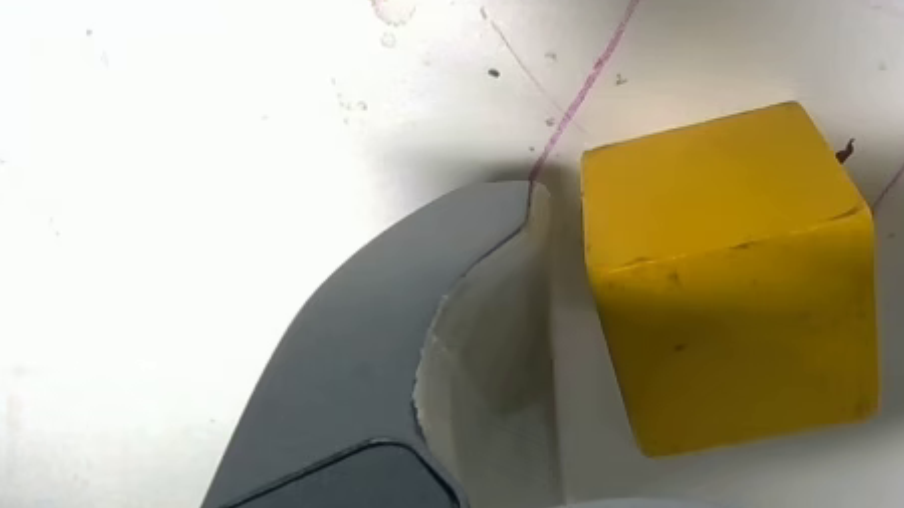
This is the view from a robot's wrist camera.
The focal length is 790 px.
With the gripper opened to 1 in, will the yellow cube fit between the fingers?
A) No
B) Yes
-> A
